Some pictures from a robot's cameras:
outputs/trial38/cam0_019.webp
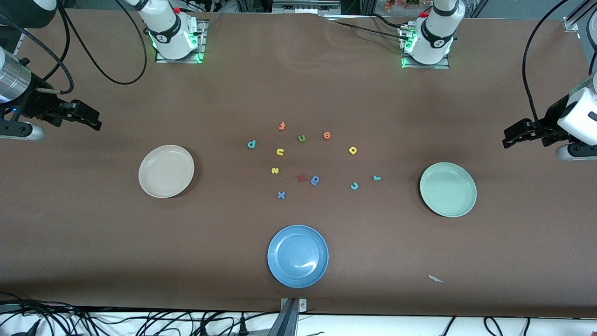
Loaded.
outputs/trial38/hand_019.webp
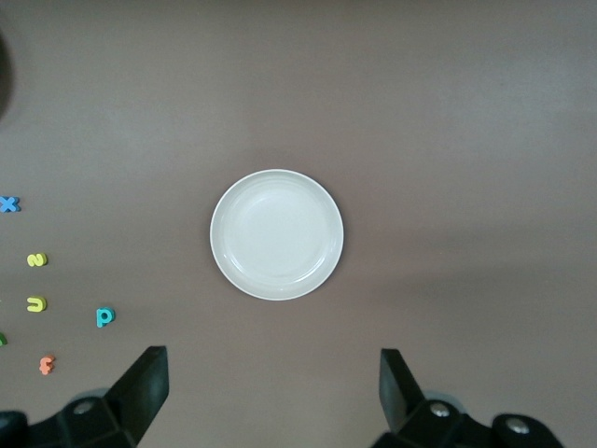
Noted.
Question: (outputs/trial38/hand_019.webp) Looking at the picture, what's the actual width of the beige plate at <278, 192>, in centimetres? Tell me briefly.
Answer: Best guess: 19.8 centimeters.

